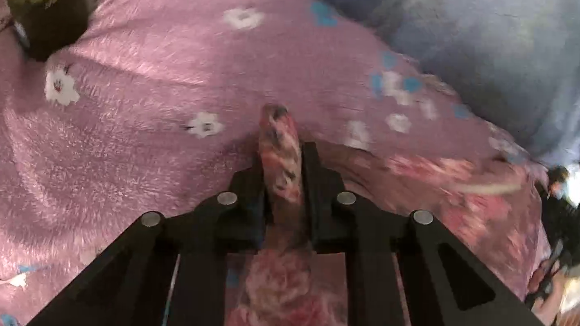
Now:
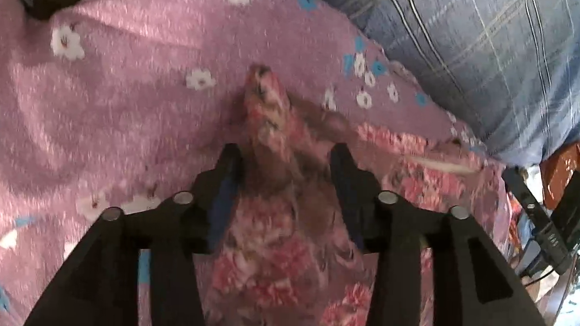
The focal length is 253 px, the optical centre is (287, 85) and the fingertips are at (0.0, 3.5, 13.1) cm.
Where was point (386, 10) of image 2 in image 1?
[413, 18]
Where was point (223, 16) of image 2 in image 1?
[228, 45]
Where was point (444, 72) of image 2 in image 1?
[482, 78]
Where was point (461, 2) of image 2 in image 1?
out of view
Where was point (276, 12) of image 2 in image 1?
[288, 35]
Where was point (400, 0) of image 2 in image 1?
[427, 5]
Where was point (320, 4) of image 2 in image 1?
[339, 20]
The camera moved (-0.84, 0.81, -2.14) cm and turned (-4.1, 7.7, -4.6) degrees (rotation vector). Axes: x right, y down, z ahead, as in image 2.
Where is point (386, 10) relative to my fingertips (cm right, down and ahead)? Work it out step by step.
Same point in image 1: (413, 18)
Lens distortion: too large to triangulate
Depth by eye: about 23.2 cm
Right of the camera: about 9.9 cm
Down from the camera: about -7.5 cm
Offset = (right, down, depth) - fingertips = (9.9, -7.5, 23.2) - (0.0, 3.5, 13.1) = (9.9, -11.0, 10.1) cm
Between the fingers? no
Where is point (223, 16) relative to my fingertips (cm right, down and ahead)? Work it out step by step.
Same point in image 1: (228, 45)
Lens distortion: small
Without the rotation = (228, 45) rotated by (4.1, -7.7, 4.6) degrees = (194, 18)
Disparity in x = 194 - 223 = -29 px
Pixels from centre = 194 - 287 = -93 px
Depth = (focal length * move right - pixels from centre * move ahead) / disparity = (253 * (-0.84) - (-93) * (-2.14)) / (-29) = (-212.52 - 199.02) / (-29) = -411.54 / (-29) = 14.2 cm
Right of the camera: about -3.8 cm
Down from the camera: about -4.1 cm
Offset = (right, down, depth) - fingertips = (-3.8, -4.1, 14.2) - (0.0, 3.5, 13.1) = (-3.8, -7.6, 1.1) cm
Between the fingers? no
